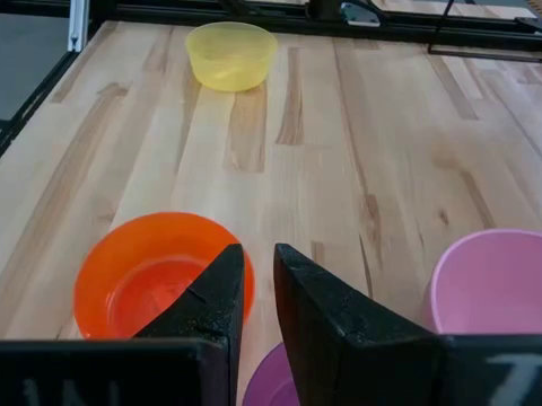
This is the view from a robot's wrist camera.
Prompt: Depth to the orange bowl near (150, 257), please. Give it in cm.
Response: around 29.6 centimeters

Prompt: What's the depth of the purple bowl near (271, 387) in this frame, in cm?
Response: around 23.2 centimeters

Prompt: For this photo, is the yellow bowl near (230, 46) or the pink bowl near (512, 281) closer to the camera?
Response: the pink bowl

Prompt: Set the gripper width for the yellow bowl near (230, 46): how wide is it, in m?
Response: around 0.103 meters

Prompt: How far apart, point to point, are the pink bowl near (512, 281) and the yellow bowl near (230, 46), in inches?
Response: around 16.5 inches

